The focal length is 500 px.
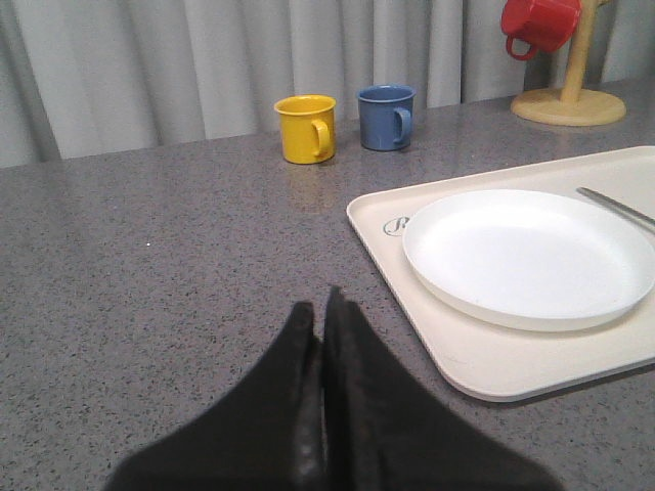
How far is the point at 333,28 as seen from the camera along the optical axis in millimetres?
718

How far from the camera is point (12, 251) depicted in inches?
19.25

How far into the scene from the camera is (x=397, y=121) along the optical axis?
24.85 inches

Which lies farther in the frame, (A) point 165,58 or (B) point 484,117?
(B) point 484,117

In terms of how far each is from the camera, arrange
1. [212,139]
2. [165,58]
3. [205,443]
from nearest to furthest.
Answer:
[205,443] → [165,58] → [212,139]

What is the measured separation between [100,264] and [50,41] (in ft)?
1.148

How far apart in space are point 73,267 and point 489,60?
0.665 metres

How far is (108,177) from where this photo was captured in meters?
0.638

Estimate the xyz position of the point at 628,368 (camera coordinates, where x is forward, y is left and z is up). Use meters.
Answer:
(0.300, -0.178, -0.087)

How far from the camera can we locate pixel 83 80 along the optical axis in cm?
66.6

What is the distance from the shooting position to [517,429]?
27.6 cm

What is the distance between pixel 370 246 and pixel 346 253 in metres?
0.026

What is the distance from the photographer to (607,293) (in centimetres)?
36.3

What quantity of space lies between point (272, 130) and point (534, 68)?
44.6 cm

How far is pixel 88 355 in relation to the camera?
35.2 centimetres

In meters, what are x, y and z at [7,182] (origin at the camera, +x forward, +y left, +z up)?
(0.647, 0.410, 0.051)

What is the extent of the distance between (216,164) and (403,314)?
38.3 centimetres

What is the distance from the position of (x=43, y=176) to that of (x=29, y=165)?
0.208ft

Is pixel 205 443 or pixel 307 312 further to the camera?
pixel 307 312

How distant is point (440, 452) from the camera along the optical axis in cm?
6.2

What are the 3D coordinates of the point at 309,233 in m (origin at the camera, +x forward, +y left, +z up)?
(0.478, 0.018, -0.010)

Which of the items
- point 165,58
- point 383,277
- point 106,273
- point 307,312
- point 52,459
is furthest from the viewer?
point 165,58

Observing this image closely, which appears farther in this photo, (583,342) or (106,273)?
(106,273)
